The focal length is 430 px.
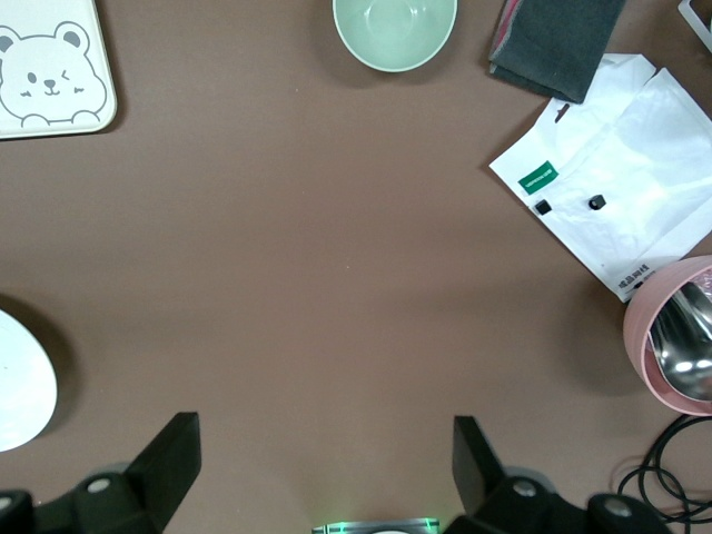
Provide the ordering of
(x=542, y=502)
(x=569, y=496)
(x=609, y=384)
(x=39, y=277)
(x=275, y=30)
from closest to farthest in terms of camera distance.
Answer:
(x=542, y=502), (x=275, y=30), (x=39, y=277), (x=609, y=384), (x=569, y=496)

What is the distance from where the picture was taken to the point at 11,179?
49.5 cm

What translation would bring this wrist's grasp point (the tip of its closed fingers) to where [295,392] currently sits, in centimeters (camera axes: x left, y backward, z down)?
(7.6, -42.5, 10.9)

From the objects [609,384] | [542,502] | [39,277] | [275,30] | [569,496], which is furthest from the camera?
[569,496]

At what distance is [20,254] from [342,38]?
0.46 m

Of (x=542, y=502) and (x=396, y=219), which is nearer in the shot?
(x=542, y=502)

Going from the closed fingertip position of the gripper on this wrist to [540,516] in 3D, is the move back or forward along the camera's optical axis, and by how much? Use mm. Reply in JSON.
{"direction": "back", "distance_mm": 68}

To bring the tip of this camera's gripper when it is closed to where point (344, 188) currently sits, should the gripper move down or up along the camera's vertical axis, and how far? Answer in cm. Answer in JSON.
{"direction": "up", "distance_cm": 15.5}

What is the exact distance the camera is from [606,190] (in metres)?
0.52

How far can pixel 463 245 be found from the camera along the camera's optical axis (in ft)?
1.76

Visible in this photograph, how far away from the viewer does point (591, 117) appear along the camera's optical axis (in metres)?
0.49

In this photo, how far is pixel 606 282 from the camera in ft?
1.81

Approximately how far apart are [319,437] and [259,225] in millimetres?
313

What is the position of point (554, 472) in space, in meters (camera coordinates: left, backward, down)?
(-0.295, -0.644, 0.306)

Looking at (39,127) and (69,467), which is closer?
(39,127)

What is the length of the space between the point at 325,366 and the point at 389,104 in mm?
340

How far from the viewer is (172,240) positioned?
52.2 centimetres

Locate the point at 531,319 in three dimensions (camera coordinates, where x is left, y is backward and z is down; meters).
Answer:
(-0.228, -0.569, 0.067)

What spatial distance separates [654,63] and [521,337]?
14.08 inches

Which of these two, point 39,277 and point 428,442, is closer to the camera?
point 39,277

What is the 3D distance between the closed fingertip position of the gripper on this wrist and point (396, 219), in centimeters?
38.4

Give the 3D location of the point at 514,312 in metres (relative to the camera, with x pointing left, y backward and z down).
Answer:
(-0.204, -0.565, 0.057)

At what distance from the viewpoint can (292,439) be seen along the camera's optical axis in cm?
61.0

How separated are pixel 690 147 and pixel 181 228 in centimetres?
61.3

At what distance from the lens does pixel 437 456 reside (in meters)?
0.63

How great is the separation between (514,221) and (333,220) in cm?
22.3

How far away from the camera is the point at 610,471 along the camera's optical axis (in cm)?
64.7
